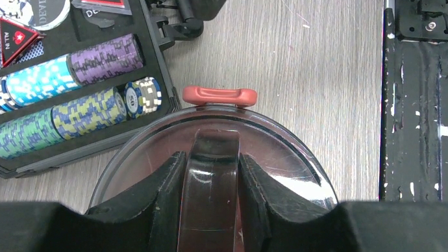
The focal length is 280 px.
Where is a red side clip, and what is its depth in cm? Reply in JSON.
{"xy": [220, 96], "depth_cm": 14.2}
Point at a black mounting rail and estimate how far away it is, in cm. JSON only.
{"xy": [434, 98], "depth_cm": 33.4}
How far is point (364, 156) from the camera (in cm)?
32.8
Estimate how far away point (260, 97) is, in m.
0.346
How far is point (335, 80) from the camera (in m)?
0.345
